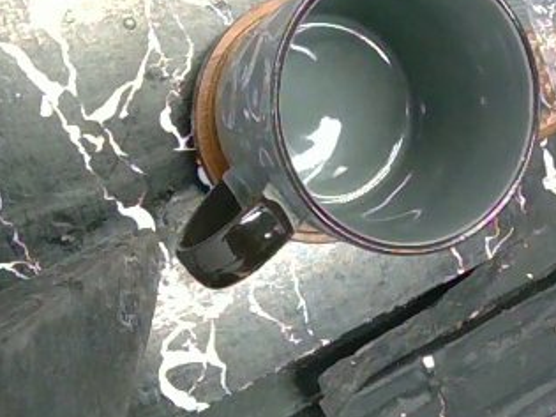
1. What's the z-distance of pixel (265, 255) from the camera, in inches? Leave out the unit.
8.9
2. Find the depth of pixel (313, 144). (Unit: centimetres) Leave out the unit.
30.9
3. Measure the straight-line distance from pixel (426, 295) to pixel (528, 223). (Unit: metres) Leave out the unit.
0.066
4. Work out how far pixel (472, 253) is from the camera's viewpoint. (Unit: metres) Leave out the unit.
0.359
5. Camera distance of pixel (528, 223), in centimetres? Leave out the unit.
37.0
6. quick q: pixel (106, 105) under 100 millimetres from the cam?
no
